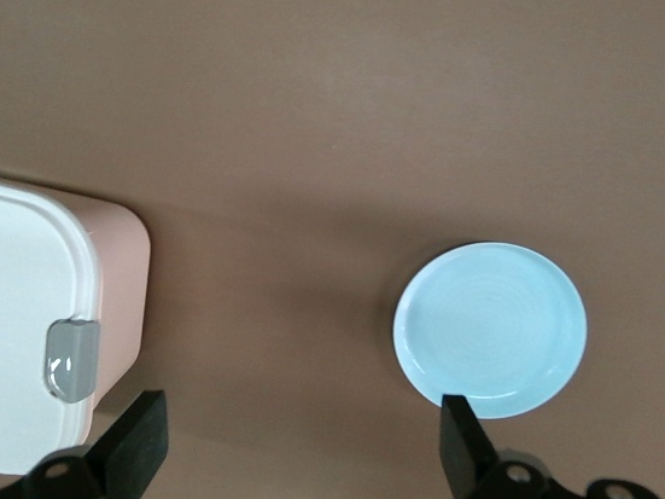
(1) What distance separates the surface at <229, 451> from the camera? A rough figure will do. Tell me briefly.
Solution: 541 millimetres or so.
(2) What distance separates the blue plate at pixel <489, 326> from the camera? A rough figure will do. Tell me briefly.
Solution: 472 millimetres or so.
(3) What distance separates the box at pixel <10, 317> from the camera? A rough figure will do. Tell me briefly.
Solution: 354 millimetres or so.
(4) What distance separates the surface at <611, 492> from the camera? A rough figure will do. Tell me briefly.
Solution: 97 millimetres or so.
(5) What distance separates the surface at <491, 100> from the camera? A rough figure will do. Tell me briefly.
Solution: 429 millimetres or so.
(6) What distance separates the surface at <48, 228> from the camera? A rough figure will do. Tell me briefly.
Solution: 335 millimetres or so.
